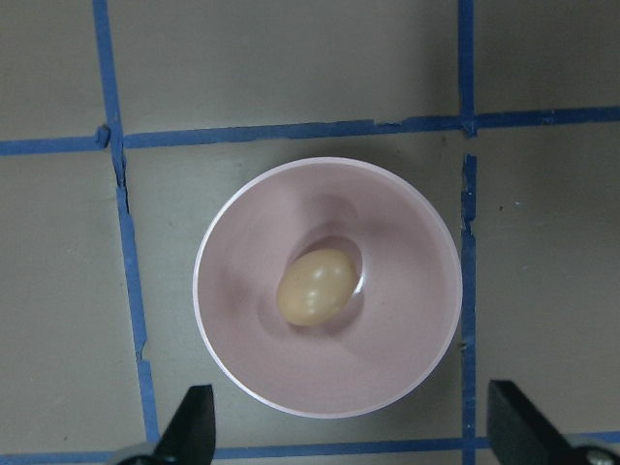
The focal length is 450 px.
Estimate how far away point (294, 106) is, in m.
0.292
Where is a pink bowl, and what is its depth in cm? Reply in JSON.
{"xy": [354, 363], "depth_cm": 29.8}
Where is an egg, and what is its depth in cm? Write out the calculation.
Position in the image: (317, 285)
Edges: (280, 310), (353, 262)
Size in pixels = √((353 − 280)² + (310 − 262)²) = 87 px
Real size ≈ 5.6 cm
Depth = focal length × real size / size in pixels = 450 × 5.6 / 87 = 29.0 cm
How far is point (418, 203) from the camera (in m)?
0.256
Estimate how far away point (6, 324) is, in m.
0.325
